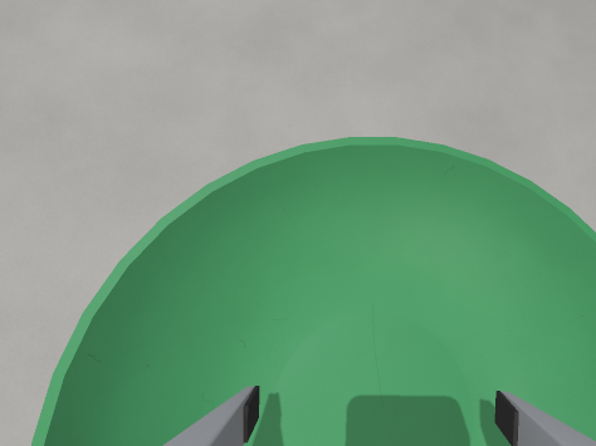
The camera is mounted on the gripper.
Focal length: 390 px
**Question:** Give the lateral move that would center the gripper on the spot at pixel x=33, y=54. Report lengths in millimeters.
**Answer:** 151 millimeters to the left.

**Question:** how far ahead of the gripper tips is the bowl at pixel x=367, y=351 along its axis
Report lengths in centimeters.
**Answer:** 2.9 centimeters.

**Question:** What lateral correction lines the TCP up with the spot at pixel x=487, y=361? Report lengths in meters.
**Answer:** 0.047 meters to the right.

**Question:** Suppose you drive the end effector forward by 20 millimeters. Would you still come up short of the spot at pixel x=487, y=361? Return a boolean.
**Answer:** True

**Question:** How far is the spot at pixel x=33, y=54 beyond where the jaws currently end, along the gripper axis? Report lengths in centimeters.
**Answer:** 5.7 centimeters.

